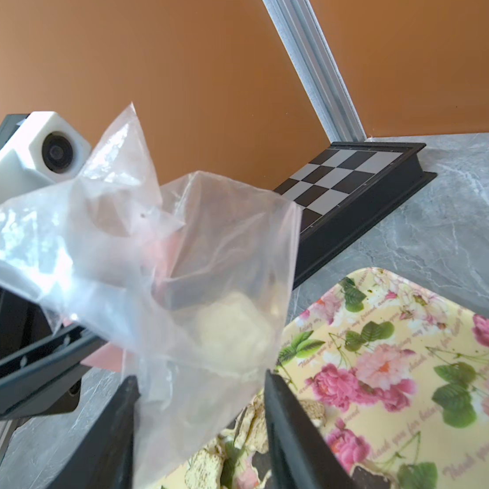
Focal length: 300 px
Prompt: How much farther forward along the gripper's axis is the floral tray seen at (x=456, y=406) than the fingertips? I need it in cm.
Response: I'd say 4.1 cm.

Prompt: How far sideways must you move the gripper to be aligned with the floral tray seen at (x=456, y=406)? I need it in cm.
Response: For the floral tray seen at (x=456, y=406): 13.8 cm to the right.

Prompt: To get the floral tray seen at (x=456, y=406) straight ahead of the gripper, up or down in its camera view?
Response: In the picture, down.

